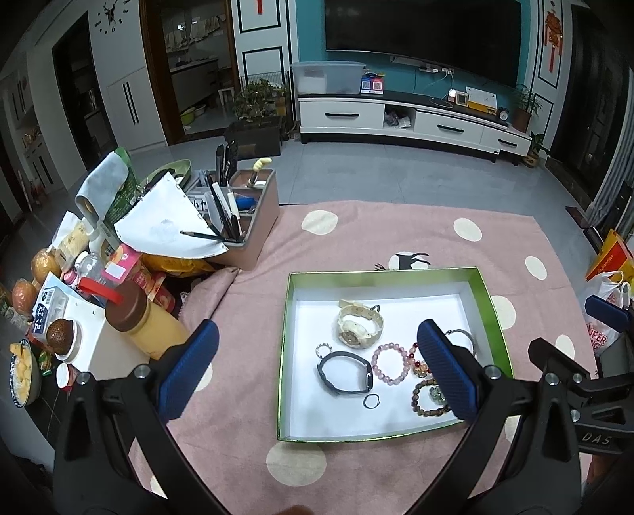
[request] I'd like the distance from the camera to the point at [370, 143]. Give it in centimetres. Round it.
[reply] 170cm
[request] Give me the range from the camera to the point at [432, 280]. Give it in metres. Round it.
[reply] 0.32m
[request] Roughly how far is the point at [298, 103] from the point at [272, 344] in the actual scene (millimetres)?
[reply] 1643mm
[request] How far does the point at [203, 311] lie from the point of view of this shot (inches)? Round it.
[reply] 13in
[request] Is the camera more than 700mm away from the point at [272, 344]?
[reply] nope
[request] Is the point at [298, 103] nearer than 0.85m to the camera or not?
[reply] nope
